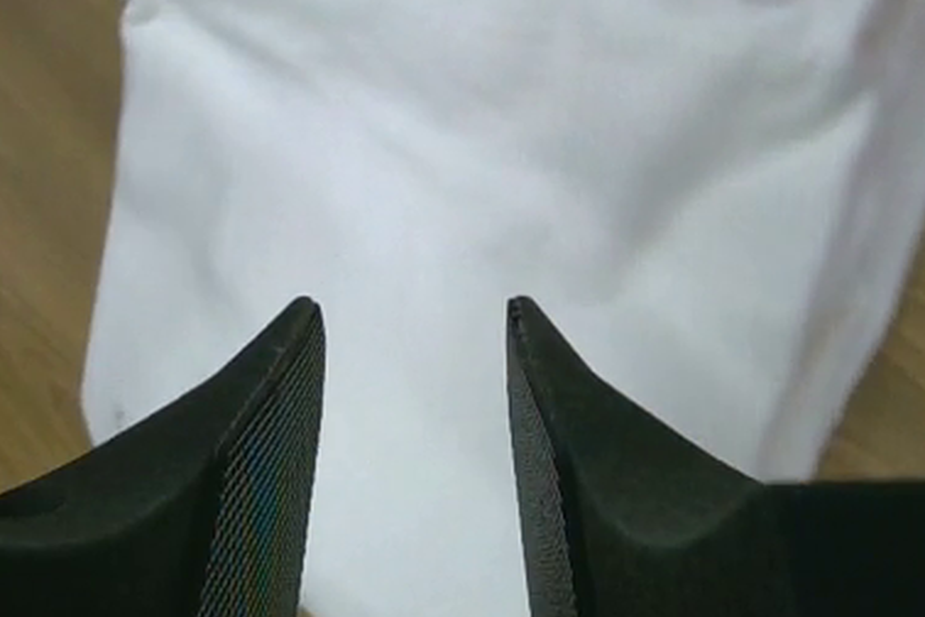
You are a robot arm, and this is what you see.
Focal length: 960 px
Prompt: Tell me the along-axis distance from the gripper's tips to the white cloth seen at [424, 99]. Answer in inches. Answer in a sentence.
Response: Moving straight along its axis, the tool tip reaches the level of the white cloth after 3.8 inches.

Prompt: If the jaws kept going straight ahead, would they pass within 1 inch of the white cloth?
Response: no

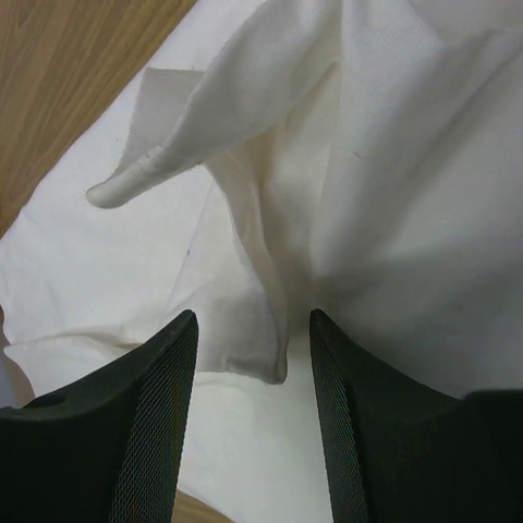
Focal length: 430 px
Prompt: Tell me the along-axis distance from the gripper's tips to the white cloth seen at [408, 155]. Answer in inches. Answer in a sentence.
Response: Moving straight along its axis, the tool tip reaches the level of the white cloth seen at [408, 155] after 0.5 inches.

Prompt: If the jaws kept going straight ahead, would they pass within 1.1 inches of the white cloth seen at [408, 155]?
Response: no

